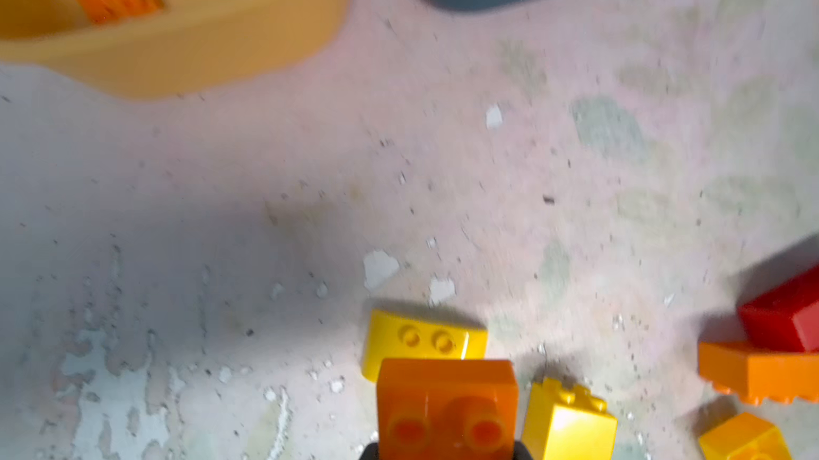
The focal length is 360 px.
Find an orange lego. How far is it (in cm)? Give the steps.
Position in the image: (758, 373)
Endpoints: (784, 352), (784, 403)
Span in the image = 403 - 352 = 51 px
Actual span ≈ 2.3 cm
Distance from the camera = focal length · actual span / span in the image = 360 · 2.3 / 51 = 16.2 cm
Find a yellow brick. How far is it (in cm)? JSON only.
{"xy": [743, 445], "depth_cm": 17.7}
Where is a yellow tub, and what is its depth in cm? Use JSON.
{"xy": [220, 25], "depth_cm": 13.6}
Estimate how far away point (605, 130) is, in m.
0.194
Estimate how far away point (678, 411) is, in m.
0.198
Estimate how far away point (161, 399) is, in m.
0.177
